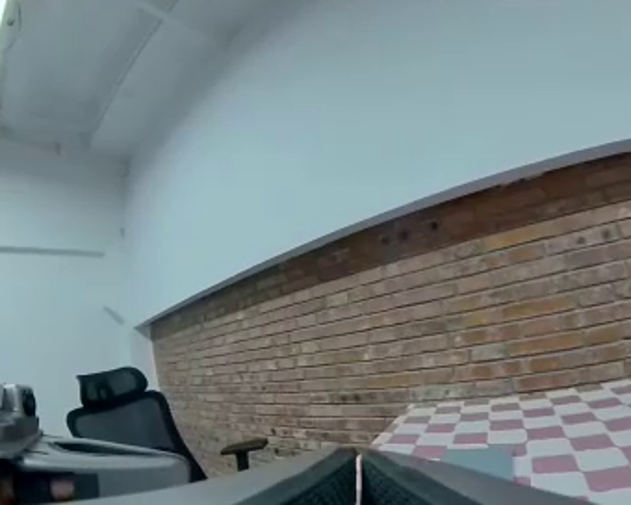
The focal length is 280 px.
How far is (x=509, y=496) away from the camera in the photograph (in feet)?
0.148

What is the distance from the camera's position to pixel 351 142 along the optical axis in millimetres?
1038

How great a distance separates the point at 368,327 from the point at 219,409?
3.956 ft

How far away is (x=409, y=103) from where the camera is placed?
916 millimetres

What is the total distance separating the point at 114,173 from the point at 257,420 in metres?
2.815

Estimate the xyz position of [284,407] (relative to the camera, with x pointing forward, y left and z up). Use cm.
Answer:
(124.4, 16.8, -74.9)

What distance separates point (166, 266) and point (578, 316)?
86.86 inches

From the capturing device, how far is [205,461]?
168.5 cm

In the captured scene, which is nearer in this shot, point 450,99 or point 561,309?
point 561,309

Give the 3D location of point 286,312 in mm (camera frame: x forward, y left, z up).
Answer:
(1305, 139, -280)

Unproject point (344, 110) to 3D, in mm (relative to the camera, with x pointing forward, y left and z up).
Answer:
(1085, -101, 565)

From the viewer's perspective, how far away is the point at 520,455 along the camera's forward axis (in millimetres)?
363

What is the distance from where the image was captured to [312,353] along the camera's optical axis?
118.0cm

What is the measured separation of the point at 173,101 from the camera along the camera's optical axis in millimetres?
2232

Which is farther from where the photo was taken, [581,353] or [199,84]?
[199,84]

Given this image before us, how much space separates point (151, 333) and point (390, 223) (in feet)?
7.671

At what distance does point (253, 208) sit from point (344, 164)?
502 millimetres

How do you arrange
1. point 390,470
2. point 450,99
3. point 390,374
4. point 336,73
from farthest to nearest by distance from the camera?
point 336,73, point 390,374, point 450,99, point 390,470

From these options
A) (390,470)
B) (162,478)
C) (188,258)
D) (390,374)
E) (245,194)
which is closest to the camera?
(390,470)

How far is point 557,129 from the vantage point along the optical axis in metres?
0.614

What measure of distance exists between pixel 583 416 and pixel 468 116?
0.904 metres

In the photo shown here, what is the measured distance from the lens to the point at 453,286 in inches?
33.76
